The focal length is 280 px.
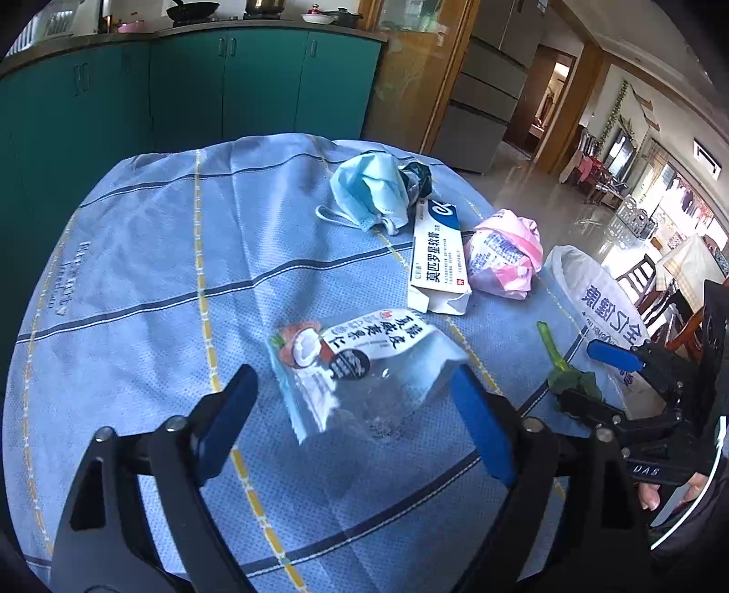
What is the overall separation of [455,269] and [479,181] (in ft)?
6.753

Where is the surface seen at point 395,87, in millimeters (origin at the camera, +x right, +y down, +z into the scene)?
(225, -1081, 1171)

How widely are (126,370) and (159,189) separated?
0.666 feet

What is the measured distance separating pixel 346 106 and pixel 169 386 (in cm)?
172.9

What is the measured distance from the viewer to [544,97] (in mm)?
3102

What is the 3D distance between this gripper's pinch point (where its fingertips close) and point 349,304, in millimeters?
65

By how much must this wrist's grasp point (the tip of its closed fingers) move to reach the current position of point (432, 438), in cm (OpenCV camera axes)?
(4.4, 4.6, 0.6)

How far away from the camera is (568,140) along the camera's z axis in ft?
8.653

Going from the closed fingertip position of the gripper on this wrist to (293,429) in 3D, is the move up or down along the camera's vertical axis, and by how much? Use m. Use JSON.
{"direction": "down", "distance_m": 0.034}

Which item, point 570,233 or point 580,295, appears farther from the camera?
point 570,233

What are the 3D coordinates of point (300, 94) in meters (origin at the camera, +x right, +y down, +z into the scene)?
(-0.293, -1.108, 1.256)

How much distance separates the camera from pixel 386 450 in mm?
128

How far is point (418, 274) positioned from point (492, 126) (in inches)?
81.12

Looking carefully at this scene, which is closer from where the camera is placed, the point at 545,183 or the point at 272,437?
the point at 272,437

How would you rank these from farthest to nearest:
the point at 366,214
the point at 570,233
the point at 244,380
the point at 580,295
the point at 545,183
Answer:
the point at 545,183 > the point at 570,233 > the point at 580,295 > the point at 366,214 > the point at 244,380

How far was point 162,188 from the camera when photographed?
23.2 cm

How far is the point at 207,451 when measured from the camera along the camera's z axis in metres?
0.061

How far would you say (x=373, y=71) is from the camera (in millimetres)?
1257

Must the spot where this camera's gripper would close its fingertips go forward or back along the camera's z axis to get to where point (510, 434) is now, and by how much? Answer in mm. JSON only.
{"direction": "back", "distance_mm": 65}

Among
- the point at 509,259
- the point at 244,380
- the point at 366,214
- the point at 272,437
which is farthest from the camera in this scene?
the point at 366,214

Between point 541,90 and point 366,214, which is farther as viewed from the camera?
point 541,90

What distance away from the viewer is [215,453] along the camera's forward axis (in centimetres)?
6.5

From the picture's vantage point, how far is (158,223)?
0.664ft

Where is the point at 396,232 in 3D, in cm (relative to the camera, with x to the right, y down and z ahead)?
(3.9, -5.5, 24.8)

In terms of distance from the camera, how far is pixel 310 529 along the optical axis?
94mm

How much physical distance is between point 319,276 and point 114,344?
6.03 inches

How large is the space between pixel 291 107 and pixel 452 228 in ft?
5.004
